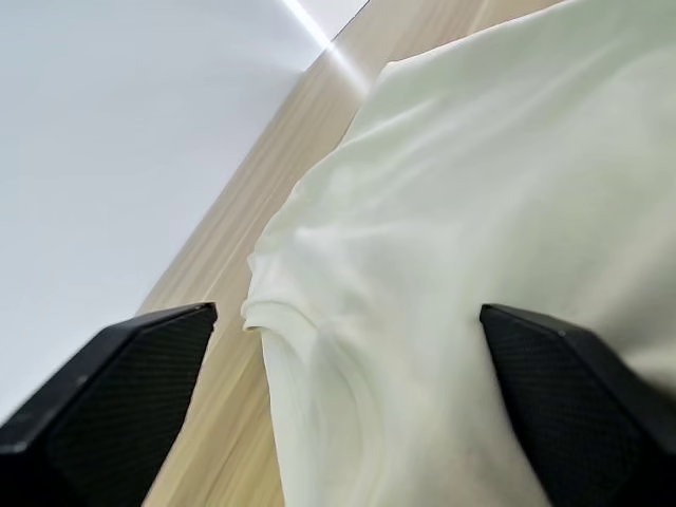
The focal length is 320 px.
[request] From point x=156, y=217, how far is point x=108, y=438 (centimetres)? Roughly is fine.
[reply] Around 58 cm, point to point.
[request] Distance between point x=83, y=81 and point x=444, y=396 please
Use centimetres. Roughly is fine.
[reply] My estimate is 65 cm.
[request] Is it more than 20 cm from the camera to point x=163, y=357? Return a boolean.
[reply] False
[request] Does point x=108, y=344 appear deeper in the image than point x=400, y=393? Return a boolean.
[reply] False
[request] If you stretched a string from point x=400, y=393 straight to point x=163, y=357, how long would it be (centimetres)? Roughly is fine.
[reply] Just about 8 cm.
[request] Checking: how far is point x=156, y=217 from my camera right now (centimetres)? Roughly is fine.
[reply] Roughly 55 cm from the viewpoint.
